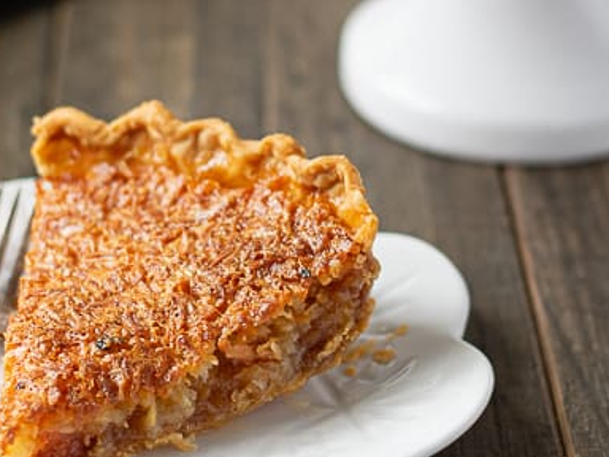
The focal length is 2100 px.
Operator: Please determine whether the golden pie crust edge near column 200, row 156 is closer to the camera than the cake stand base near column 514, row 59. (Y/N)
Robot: Y
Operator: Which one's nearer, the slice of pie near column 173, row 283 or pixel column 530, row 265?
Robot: The slice of pie near column 173, row 283 is closest.
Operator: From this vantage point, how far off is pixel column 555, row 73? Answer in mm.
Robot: Maybe 705 mm.
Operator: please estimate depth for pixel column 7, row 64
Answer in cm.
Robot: About 74.7 cm.
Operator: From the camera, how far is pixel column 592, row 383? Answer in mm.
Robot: Around 606 mm.
